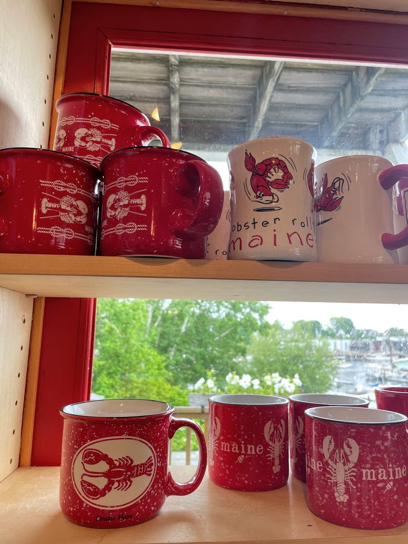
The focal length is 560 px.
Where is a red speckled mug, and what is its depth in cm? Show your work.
Pixel: (121, 461)
Edge pixels: (61, 508), (175, 417)
Size in the image = √((175 - 61)² + (508 - 417)²) = 146 px
Real size ≈ 11.6 cm
Depth = focal length × real size / size in the image = 560 × 11.6 / 146 = 44.5 cm
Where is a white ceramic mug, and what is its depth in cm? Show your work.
Pixel: (272, 200)
Edge pixels: (272, 138), (273, 260)
Size in the image = √((273 - 272)² + (260 - 138)²) = 122 px
Real size ≈ 10.1 cm
Depth = focal length × real size / size in the image = 560 × 10.1 / 122 = 46.4 cm
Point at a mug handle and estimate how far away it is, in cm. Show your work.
Pixel: (202, 459)
Edge pixels: (185, 494), (190, 419)
Size in the image = √((190 - 185)² + (494 - 419)²) = 75 px
Real size ≈ 6.4 cm
Depth = focal length × real size / size in the image = 560 × 6.4 / 75 = 47.8 cm
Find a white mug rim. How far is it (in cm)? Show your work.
Pixel: (115, 415)
Edge pixels: (59, 411), (173, 407)
Size in the image = √((173 - 59)² + (411 - 407)²) = 114 px
Real size ≈ 9.9 cm
Depth = focal length × real size / size in the image = 560 × 9.9 / 114 = 48.6 cm
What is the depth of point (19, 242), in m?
0.436
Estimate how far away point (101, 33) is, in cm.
67.6
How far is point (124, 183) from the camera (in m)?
0.450
